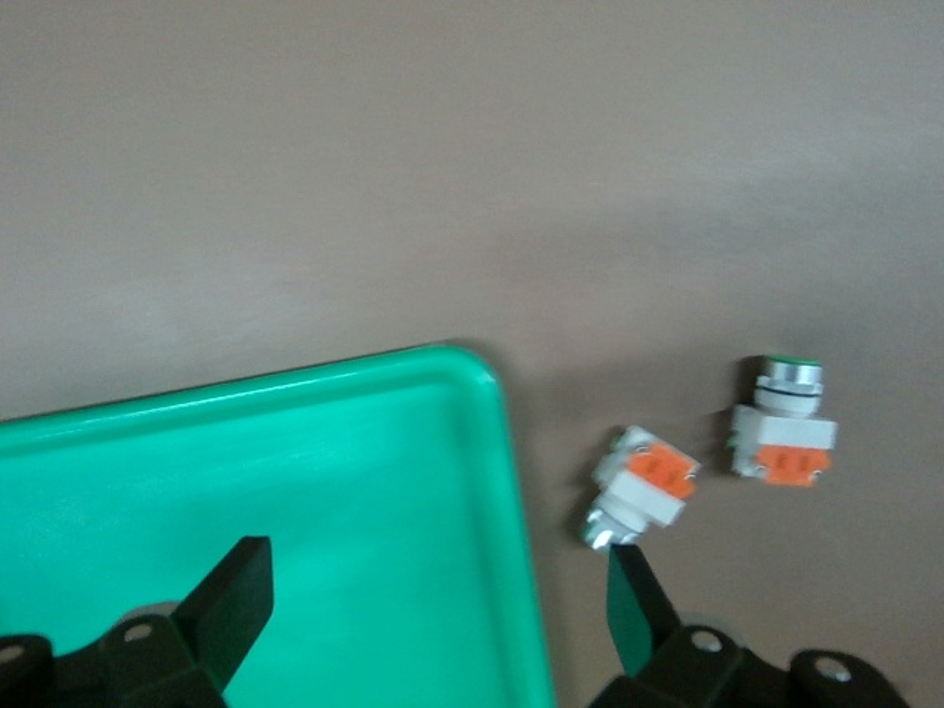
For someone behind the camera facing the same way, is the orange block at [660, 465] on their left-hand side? no
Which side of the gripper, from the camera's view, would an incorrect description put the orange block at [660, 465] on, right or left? left
